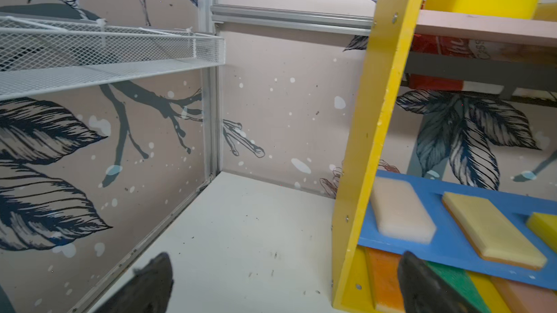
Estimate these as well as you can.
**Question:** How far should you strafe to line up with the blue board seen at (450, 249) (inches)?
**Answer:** Right: 9.1 in

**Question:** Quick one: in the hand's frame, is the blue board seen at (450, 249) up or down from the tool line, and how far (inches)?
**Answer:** Down: 7.3 in

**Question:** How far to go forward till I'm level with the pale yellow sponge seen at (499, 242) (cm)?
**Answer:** 14.3 cm

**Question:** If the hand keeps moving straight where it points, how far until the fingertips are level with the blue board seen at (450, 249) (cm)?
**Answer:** 14.5 cm

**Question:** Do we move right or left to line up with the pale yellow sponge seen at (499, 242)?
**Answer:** Right

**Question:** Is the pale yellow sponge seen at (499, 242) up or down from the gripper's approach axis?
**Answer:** Down

